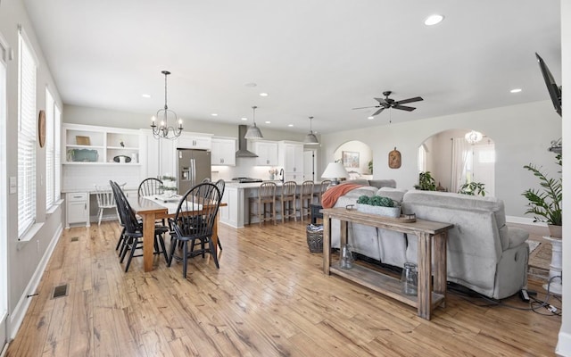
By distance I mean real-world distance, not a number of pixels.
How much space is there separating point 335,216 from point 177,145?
5.30 m

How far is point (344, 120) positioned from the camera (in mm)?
7699

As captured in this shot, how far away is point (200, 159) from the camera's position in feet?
23.5

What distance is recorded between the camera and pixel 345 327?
2025mm

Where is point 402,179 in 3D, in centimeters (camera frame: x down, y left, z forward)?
(4, -349, 815)

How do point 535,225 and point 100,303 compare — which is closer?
point 100,303

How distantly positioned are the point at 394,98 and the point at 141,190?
18.3 ft

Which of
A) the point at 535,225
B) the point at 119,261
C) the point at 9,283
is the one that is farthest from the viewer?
the point at 535,225

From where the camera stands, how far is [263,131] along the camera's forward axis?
30.5ft

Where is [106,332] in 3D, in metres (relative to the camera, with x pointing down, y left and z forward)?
(1.10, 1.28, 1.96)

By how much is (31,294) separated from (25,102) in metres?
1.80

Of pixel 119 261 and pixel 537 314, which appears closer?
pixel 537 314

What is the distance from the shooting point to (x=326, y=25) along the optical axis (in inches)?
106

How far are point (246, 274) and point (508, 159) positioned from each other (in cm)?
646

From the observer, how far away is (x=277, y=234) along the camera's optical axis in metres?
4.98

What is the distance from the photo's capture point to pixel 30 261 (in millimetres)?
2631

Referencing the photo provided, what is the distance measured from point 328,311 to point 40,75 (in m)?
4.19

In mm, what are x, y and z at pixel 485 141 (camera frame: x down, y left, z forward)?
(-1205, -6518, 8914)

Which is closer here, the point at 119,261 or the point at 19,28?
the point at 19,28

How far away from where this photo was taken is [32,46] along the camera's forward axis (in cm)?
275

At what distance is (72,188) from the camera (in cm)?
596

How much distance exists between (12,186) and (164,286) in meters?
1.48

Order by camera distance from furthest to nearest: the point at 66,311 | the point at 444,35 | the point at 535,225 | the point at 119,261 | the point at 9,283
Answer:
the point at 535,225, the point at 119,261, the point at 444,35, the point at 66,311, the point at 9,283
